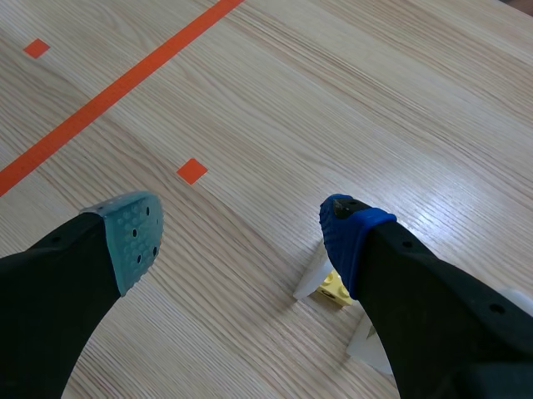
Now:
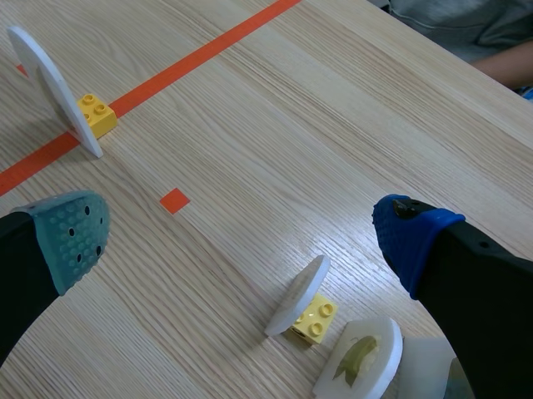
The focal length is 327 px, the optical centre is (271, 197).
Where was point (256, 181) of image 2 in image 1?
[273, 145]
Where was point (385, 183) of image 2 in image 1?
[410, 137]
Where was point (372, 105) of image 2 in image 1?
[392, 56]
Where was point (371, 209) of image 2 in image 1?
[396, 165]
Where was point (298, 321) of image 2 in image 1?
[326, 282]
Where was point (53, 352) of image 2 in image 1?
hidden
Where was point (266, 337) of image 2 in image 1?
[295, 300]
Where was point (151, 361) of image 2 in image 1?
[183, 329]
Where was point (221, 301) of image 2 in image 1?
[247, 268]
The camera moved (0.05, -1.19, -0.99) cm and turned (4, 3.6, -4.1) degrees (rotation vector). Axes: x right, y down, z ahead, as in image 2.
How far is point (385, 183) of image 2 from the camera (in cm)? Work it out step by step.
Same point in image 1: (410, 137)
Lens distortion: small
With the camera's turn undone = (410, 137) rotated by (-4, -3.6, 4.1) degrees = (388, 170)
Shift in y = 170 − 183 = -13 px
Pixels from centre = 170 − 197 = -27 px
Depth = (focal length × move down − pixels from centre × move ahead) ÷ shift = (327 × (-1.19) − (-27) × (-0.99)) ÷ (-13) = (-389.13 − 26.73) ÷ (-13) = -415.86 ÷ (-13) = 32.0 cm
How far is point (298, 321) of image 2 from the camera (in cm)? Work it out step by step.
Same point in image 1: (326, 282)
Lens distortion: small
With the camera's turn undone = (326, 282) rotated by (-4, -3.6, 4.1) degrees = (299, 309)
Shift in y = 309 − 321 = -12 px
Pixels from centre = 309 − 197 = 112 px
Depth = (focal length × move down − pixels from centre × move ahead) ÷ shift = (327 × (-1.19) − 112 × (-0.99)) ÷ (-12) = (-389.13 − (-110.88)) ÷ (-12) = -278.25 ÷ (-12) = 23.2 cm
